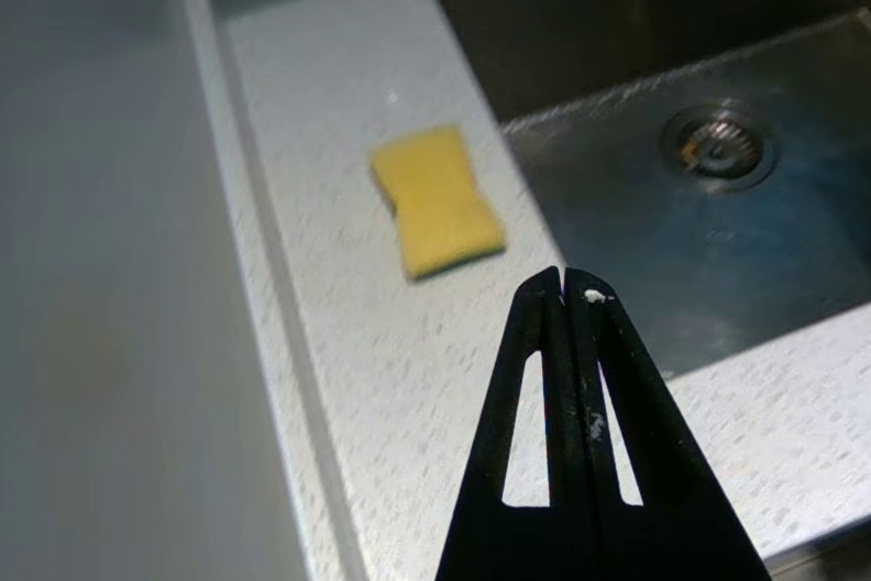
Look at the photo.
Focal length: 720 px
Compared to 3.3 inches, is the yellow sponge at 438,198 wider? No.
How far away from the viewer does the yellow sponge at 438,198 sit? The yellow sponge at 438,198 sits about 0.443 meters away.
